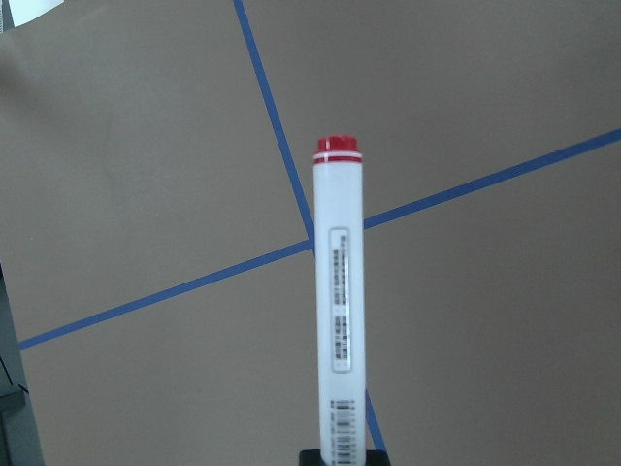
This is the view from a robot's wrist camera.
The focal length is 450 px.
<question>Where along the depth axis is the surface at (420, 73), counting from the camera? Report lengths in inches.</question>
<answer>Around 17.8 in.</answer>
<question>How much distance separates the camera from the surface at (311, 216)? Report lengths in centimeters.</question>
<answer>Somewhere near 47.3 cm.</answer>
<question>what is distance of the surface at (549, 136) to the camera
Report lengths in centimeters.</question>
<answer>It's roughly 41.9 cm from the lens.</answer>
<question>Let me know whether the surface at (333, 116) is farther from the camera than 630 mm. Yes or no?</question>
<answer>no</answer>
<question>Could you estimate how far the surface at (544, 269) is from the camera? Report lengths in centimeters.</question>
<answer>41.5 cm.</answer>
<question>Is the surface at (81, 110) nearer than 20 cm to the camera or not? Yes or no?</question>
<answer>no</answer>
